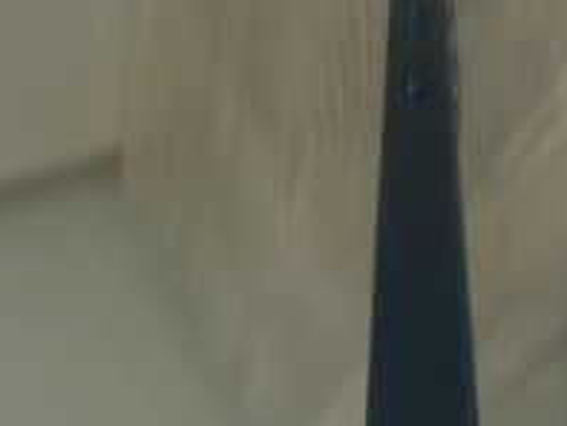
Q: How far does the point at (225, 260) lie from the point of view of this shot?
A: around 808 millimetres
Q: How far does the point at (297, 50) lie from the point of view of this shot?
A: around 552 millimetres
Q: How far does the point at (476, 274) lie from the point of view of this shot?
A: around 450 millimetres
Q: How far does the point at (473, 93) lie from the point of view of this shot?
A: around 404 millimetres
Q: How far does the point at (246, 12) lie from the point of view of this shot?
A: around 600 millimetres
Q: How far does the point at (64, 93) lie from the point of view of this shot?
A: around 890 millimetres
